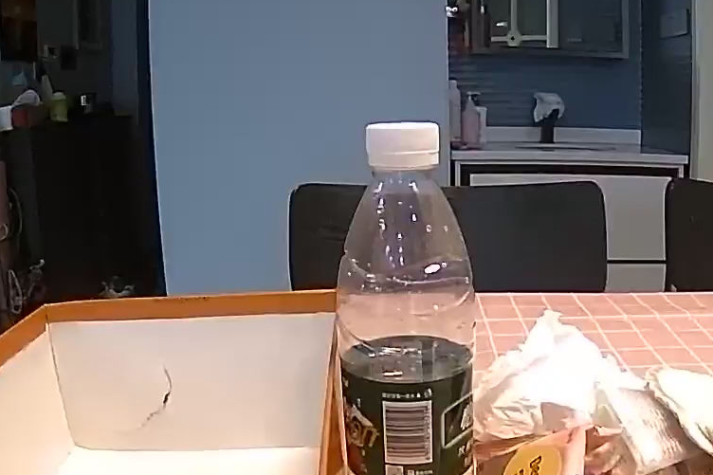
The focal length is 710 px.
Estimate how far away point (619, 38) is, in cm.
245.4
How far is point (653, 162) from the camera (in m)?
2.130
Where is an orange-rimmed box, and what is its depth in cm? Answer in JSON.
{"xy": [97, 412], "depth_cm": 44.7}
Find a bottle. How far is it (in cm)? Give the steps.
Location: (408, 305)
Edges: (339, 356), (472, 356)
Size in the image = 472 - 339 = 133 px
Real size ≈ 5.8 cm
Distance from the camera = focal length * real size / size in the image = 710 * 5.8 / 133 = 31.0 cm
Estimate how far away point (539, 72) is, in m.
2.494
